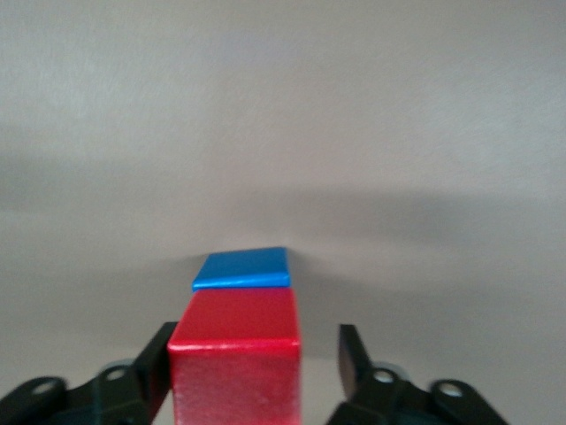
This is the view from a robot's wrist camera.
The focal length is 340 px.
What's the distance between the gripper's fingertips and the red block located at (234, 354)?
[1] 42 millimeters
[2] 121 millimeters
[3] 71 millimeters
1
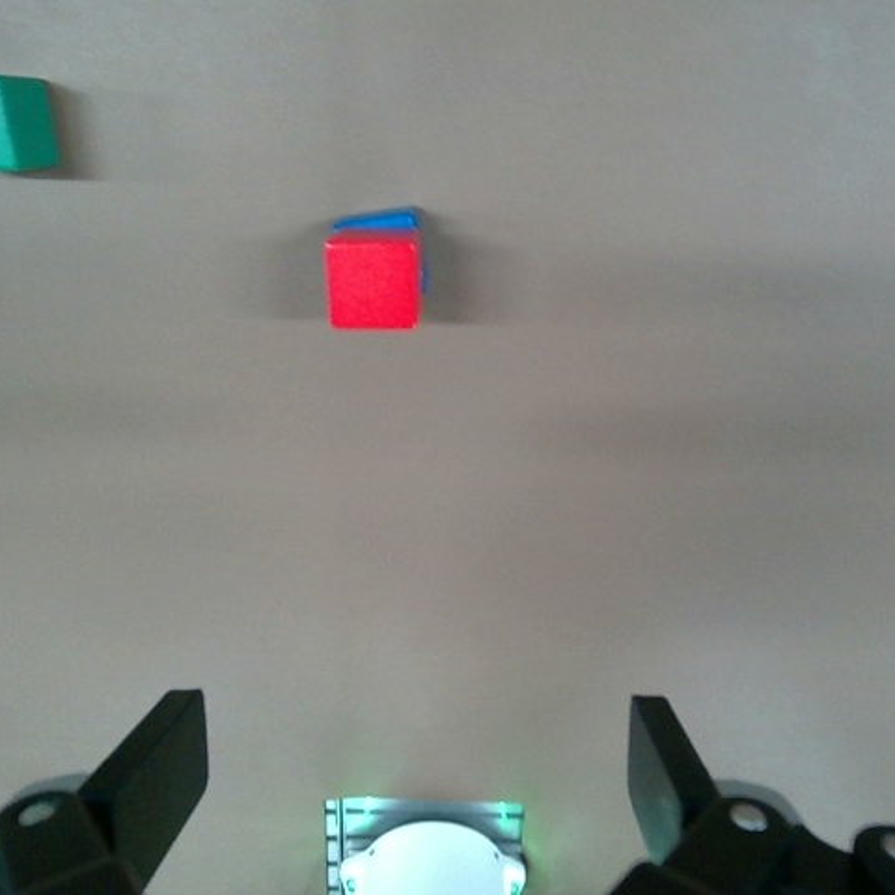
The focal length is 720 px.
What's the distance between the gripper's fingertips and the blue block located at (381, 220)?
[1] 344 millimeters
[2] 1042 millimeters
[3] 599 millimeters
1
